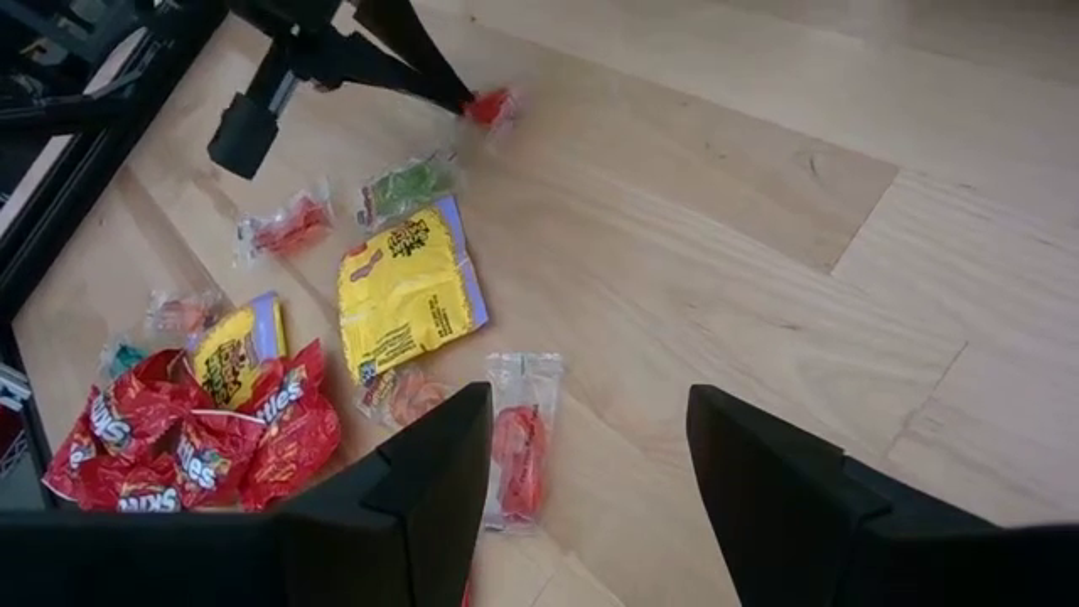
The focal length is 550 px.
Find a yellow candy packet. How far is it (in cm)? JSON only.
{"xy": [413, 306], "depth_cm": 26.5}
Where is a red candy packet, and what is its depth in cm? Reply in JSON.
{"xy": [300, 437], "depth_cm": 27.1}
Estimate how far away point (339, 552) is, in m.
0.042
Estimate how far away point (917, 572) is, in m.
0.050
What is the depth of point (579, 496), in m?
0.213
